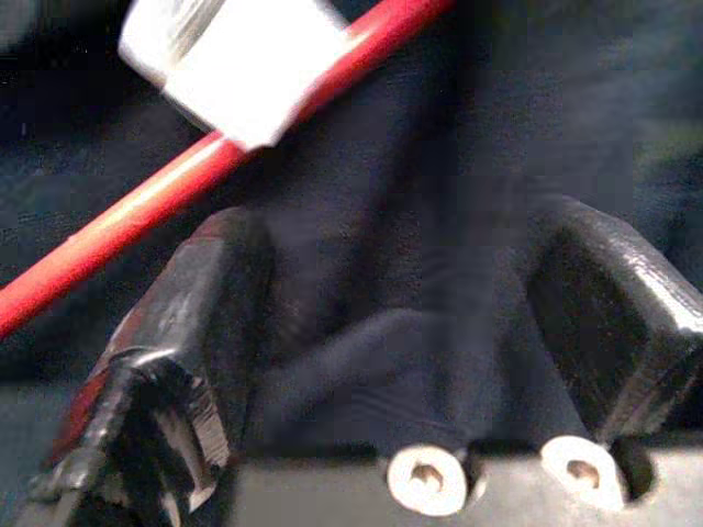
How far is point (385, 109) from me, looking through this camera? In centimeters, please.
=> 11.6 cm.
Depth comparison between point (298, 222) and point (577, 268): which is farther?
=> Point (298, 222).
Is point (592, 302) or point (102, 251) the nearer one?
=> Point (592, 302).
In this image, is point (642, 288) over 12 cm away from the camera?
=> No.
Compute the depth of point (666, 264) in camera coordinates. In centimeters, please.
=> 6.5 cm.
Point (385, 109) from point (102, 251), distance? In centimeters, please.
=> 7.6 cm.
